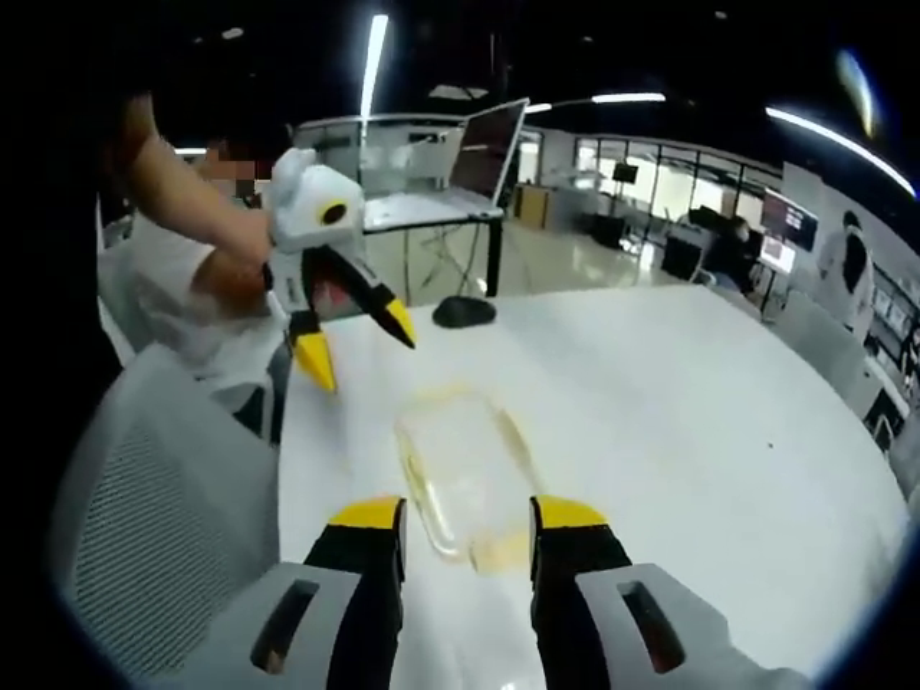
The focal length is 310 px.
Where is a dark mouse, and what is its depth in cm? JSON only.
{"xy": [457, 312], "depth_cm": 46.5}
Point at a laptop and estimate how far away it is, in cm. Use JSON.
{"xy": [467, 200], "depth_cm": 62.7}
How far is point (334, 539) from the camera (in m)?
0.075
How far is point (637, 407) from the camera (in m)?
0.336
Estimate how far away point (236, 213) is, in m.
0.216
